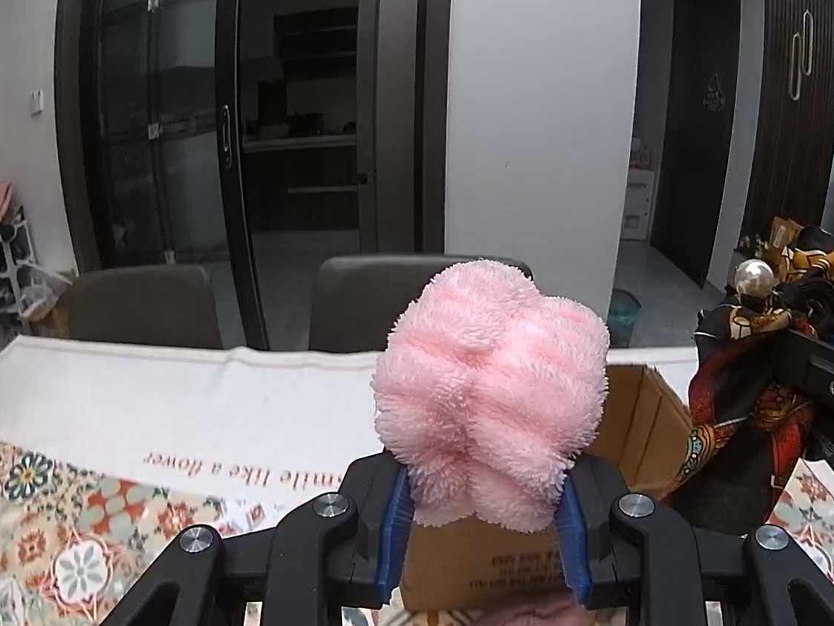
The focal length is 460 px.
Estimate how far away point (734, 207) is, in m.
2.43
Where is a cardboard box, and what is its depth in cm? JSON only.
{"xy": [469, 562], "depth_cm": 28.1}
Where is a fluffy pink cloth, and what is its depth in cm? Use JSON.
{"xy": [489, 383], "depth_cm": 9.4}
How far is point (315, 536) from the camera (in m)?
0.07
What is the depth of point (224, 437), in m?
0.49
